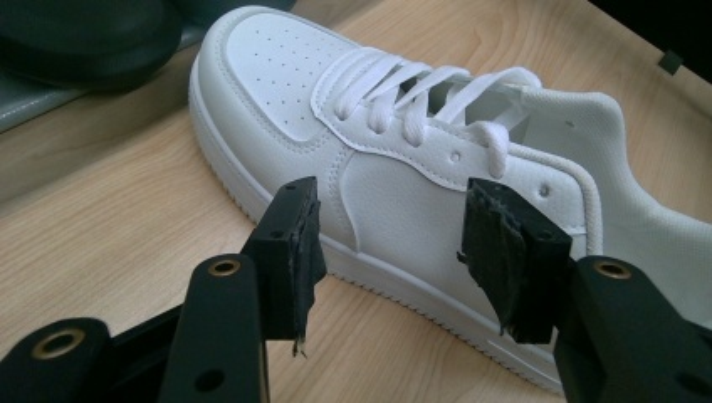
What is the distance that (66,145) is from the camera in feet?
0.597

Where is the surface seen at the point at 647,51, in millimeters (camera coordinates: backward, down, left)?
(-405, -169, -326)

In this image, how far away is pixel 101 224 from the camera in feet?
0.554

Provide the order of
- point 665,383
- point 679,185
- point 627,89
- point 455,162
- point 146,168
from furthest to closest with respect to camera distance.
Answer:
1. point 627,89
2. point 679,185
3. point 146,168
4. point 455,162
5. point 665,383

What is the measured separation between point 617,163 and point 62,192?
0.248 m

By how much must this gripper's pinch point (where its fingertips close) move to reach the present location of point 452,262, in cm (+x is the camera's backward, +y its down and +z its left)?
(-3.5, 1.7, -3.0)

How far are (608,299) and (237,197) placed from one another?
0.159 meters

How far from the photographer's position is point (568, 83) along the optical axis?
332 mm

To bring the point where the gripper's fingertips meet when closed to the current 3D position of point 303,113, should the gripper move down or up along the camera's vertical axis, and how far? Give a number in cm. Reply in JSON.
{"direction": "up", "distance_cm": 4.5}

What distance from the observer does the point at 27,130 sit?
18.0 cm

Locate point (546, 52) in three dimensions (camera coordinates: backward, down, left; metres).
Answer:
(-0.347, -0.143, -0.182)

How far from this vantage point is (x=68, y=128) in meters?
0.186

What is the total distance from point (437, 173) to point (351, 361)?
0.318ft

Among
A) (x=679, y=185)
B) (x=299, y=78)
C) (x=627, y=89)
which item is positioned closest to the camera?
(x=299, y=78)

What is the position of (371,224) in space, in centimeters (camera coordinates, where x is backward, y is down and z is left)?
(-15.3, 0.9, -0.7)

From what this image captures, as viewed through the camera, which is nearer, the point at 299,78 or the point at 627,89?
the point at 299,78

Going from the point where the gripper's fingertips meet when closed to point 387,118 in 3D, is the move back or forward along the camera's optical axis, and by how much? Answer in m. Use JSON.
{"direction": "forward", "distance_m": 0.030}

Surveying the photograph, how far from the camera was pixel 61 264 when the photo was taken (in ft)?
0.515

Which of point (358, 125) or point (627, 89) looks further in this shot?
point (627, 89)

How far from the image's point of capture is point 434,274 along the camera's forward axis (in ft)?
0.508

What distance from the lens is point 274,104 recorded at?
159 mm

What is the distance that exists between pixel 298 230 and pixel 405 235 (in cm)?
7.7

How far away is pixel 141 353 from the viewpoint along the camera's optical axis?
2.56 inches

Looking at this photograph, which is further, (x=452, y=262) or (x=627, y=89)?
(x=627, y=89)

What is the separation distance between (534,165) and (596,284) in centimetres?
6.2

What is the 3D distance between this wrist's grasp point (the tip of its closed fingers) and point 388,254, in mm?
46

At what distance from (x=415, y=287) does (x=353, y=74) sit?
0.098 metres
